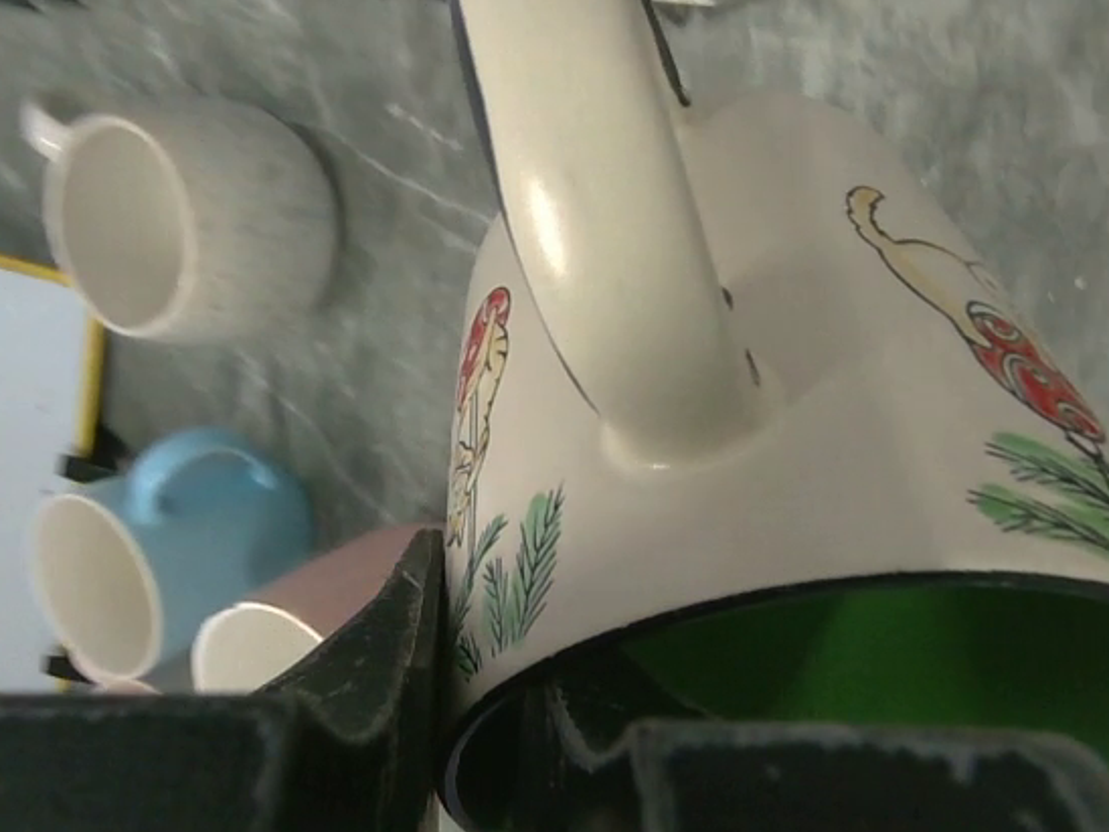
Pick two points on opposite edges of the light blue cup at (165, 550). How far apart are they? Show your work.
True size ≈ 12.2 cm
Edge pixels: (47, 613), (296, 481)
Size in the image = sqrt((296 - 47)^2 + (613 - 481)^2) = 282 px
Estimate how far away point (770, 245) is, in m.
0.104
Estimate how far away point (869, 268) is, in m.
0.101
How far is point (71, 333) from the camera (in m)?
0.406
